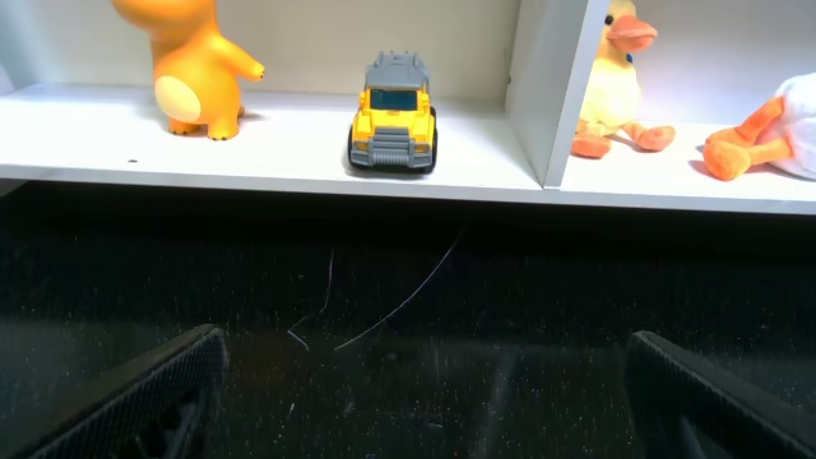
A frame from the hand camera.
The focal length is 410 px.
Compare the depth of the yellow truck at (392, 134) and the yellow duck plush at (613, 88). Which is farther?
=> yellow duck plush
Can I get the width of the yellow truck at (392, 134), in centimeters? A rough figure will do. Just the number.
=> 5
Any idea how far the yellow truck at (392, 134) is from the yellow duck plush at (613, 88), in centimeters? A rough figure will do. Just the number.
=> 20
